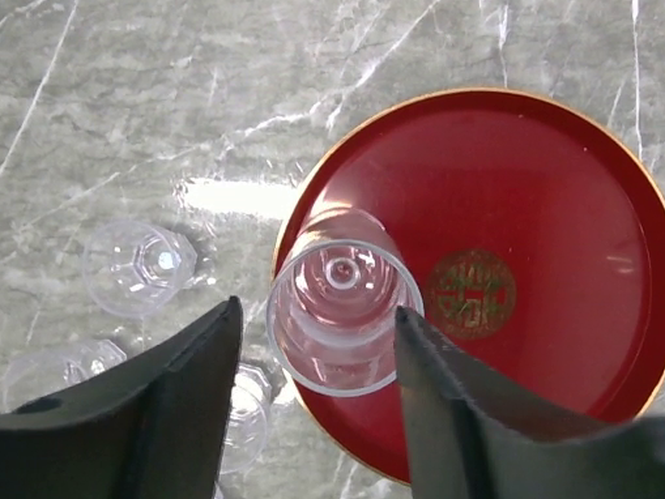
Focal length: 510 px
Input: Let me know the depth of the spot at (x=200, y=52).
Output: 15.5 inches
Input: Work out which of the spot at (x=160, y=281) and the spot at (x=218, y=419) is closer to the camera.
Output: the spot at (x=218, y=419)
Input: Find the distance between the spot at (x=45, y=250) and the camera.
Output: 16.0 inches
